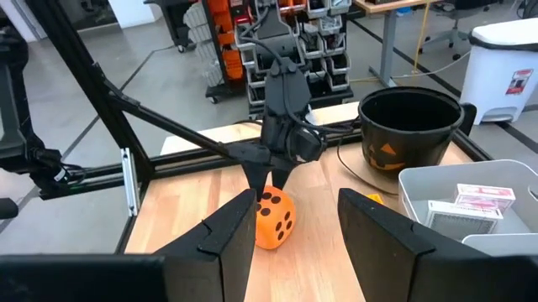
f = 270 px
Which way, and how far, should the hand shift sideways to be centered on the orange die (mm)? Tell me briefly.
About 3 mm left.
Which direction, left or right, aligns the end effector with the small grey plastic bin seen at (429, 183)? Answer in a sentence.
I'd say right.
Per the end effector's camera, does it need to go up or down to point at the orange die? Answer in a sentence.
Nudge it down.
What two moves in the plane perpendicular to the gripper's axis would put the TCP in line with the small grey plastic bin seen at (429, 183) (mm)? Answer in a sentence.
Move 263 mm right and 157 mm down.
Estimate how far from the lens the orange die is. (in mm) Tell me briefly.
Around 434 mm.
